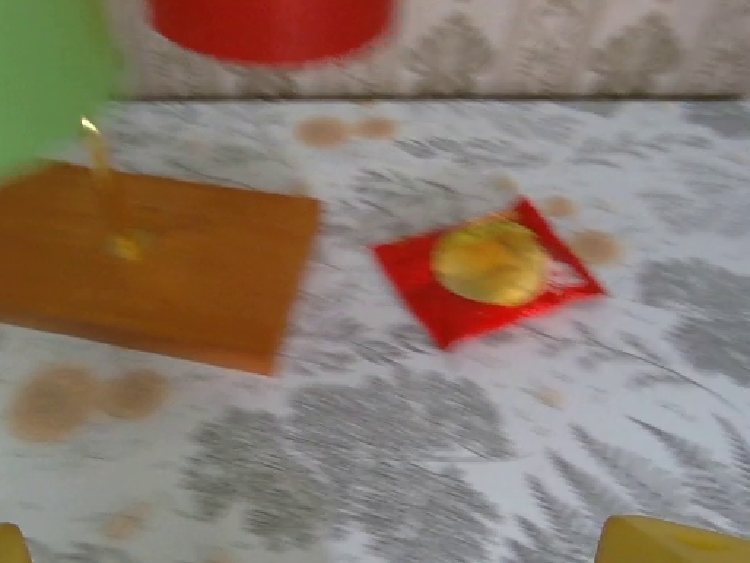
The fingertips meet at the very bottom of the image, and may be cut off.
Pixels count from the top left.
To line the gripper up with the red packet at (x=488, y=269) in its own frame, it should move 10.1 centimeters right and 2.9 centimeters down.
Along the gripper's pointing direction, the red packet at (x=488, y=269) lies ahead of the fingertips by 23.0 centimeters.
